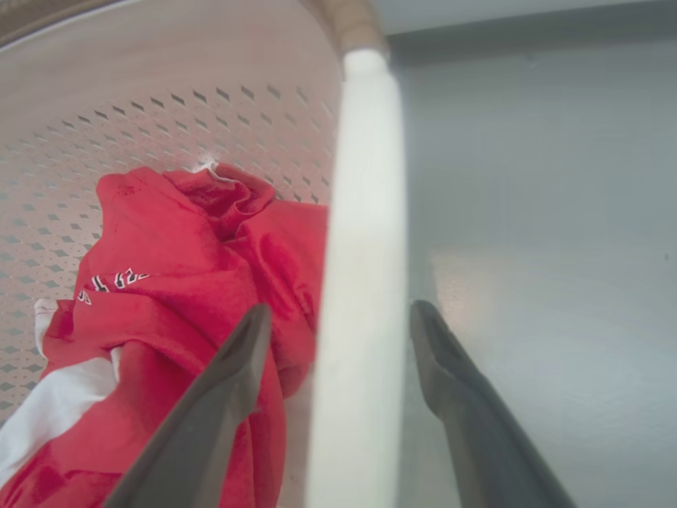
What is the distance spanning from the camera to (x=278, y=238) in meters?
0.177

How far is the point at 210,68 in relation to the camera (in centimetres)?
15.8

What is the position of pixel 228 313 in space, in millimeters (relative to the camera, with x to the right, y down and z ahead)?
(-50, 27, 156)

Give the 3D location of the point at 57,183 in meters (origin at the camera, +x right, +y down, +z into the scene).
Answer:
(-0.171, -0.043, 0.209)

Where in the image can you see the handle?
(360, 282)

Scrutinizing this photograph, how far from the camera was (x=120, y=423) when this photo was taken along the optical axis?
0.110 m

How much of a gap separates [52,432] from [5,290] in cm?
15.0

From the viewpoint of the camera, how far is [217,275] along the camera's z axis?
0.160m

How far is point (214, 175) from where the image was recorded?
188 millimetres

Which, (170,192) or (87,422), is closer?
(87,422)

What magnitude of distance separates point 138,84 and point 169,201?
0.054m

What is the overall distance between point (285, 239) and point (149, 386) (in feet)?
0.292

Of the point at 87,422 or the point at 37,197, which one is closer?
the point at 87,422

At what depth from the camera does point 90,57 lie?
5.82 inches

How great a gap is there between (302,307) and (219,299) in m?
0.041

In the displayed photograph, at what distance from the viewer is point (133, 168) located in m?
0.201

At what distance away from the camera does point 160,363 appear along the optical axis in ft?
0.442
